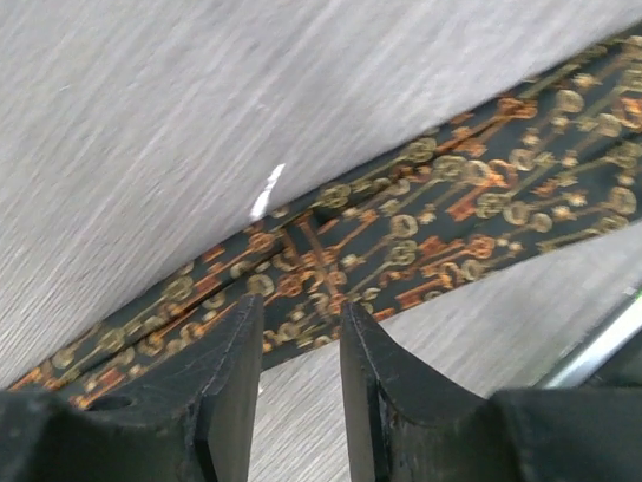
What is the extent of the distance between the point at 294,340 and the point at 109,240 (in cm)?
9.4

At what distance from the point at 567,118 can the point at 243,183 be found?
139 millimetres

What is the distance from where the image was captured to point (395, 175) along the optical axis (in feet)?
0.72

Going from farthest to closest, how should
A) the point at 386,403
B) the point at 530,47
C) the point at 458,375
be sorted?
1. the point at 458,375
2. the point at 530,47
3. the point at 386,403

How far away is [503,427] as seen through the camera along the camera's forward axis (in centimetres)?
3.6

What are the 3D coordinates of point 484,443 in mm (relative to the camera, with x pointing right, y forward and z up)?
(13, 39, -16)

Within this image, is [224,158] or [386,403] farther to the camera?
[224,158]

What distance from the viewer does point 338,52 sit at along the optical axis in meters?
0.21

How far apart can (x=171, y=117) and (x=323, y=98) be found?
0.213 feet

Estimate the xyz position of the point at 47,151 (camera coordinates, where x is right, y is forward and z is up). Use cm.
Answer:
(-11.8, 21.8, 3.9)

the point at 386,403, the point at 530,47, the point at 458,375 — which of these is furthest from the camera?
the point at 458,375

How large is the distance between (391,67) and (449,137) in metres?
0.04

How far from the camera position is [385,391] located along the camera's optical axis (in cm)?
8.1

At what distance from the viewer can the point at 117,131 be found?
0.22m

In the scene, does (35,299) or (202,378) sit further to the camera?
(35,299)

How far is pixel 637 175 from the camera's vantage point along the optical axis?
21.8cm

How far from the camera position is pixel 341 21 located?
0.21 meters

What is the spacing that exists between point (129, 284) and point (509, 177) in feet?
0.57

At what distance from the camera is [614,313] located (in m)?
0.23

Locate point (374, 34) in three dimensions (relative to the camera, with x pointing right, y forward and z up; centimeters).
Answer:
(2.2, 21.1, 8.4)

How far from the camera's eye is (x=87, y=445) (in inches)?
1.62

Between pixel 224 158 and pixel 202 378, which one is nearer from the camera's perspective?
pixel 202 378

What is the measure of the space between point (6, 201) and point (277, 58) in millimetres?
134
